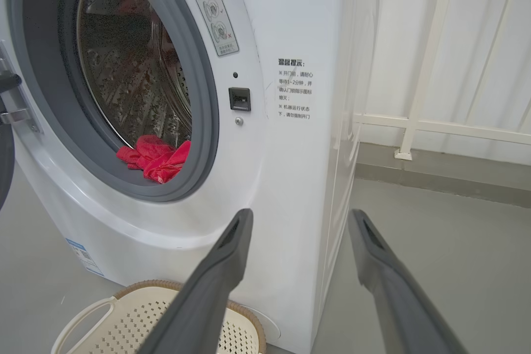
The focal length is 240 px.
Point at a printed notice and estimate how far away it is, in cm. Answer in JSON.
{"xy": [294, 79], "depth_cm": 19.3}
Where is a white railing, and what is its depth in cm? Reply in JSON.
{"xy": [412, 122], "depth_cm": 97.6}
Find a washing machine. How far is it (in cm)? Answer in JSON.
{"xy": [232, 76], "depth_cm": 22.8}
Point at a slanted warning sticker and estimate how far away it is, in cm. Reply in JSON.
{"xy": [79, 250], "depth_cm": 53.3}
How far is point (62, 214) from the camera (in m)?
0.468
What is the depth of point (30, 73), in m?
0.321
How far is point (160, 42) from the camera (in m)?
0.607
